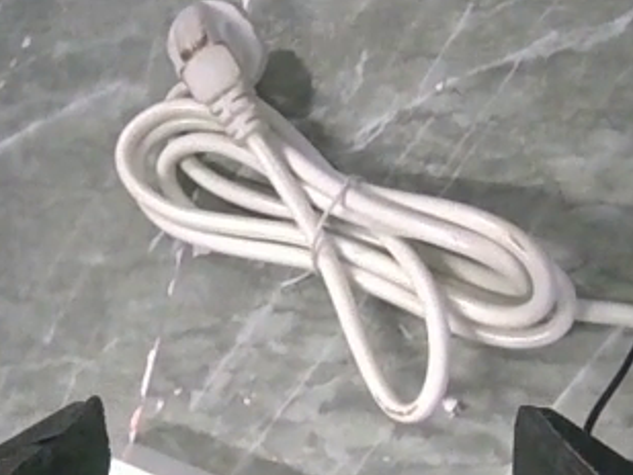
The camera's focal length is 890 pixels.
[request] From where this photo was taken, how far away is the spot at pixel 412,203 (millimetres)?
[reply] The spot at pixel 412,203 lies at roughly 276 millimetres from the camera.
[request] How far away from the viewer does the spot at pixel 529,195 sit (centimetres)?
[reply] Seen from the camera, the spot at pixel 529,195 lies at a depth of 29.3 centimetres.
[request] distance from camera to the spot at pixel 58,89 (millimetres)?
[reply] The spot at pixel 58,89 appears at a camera distance of 377 millimetres.
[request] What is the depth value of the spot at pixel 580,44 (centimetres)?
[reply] In this image, the depth of the spot at pixel 580,44 is roughly 29.5 centimetres.
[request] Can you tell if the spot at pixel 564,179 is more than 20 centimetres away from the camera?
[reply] yes
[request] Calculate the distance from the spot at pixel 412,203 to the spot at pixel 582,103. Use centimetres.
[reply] The real-world distance between the spot at pixel 412,203 and the spot at pixel 582,103 is approximately 6.8 centimetres.
